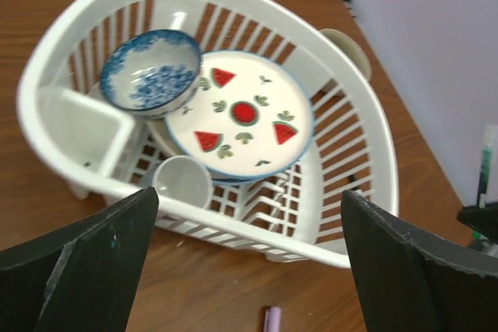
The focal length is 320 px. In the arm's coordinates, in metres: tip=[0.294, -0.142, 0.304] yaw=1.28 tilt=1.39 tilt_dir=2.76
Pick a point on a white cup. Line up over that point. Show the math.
White cup: at (182, 179)
Where the gripper would land: (145, 278)
Error right in the image ≈ 0.009 m
Error up in the image ≈ 0.092 m
Image right, in the arm's axes = (cos(yaw), sin(yaw)) = (cos(1.28), sin(1.28)) = (0.287, 0.958)
Image up, in the arm's axes = (-sin(yaw), cos(yaw)) = (-0.958, 0.287)
Move = error right * image right + error up * image up = 0.009 * (0.287, 0.958) + 0.092 * (-0.958, 0.287) = (-0.086, 0.035) m
Target = tip + move = (0.294, -0.142) + (-0.086, 0.035) = (0.208, -0.107) m
Length of the move = sqrt((-0.086)^2 + 0.035^2) = 0.093 m
Lined up before the move (within 0.02 m)? 0.093 >= 0.02, so no
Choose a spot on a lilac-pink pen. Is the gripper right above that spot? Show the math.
Lilac-pink pen: at (273, 314)
Where the gripper would land: (145, 278)
Error right in the image ≈ 0.160 m
Error up in the image ≈ -0.035 m
Image right, in the arm's axes = (cos(yaw), sin(yaw)) = (cos(1.28), sin(1.28)) = (0.287, 0.958)
Image up, in the arm's axes = (-sin(yaw), cos(yaw)) = (-0.958, 0.287)
Move = error right * image right + error up * image up = 0.160 * (0.287, 0.958) + (-0.035) * (-0.958, 0.287) = (0.079, 0.143) m
Target = tip + move = (0.294, -0.142) + (0.079, 0.143) = (0.373, 0.001) m
Length of the move = sqrt(0.079^2 + 0.143^2) = 0.163 m
Lined up (within 0.02 m)? 0.163 >= 0.02, so no
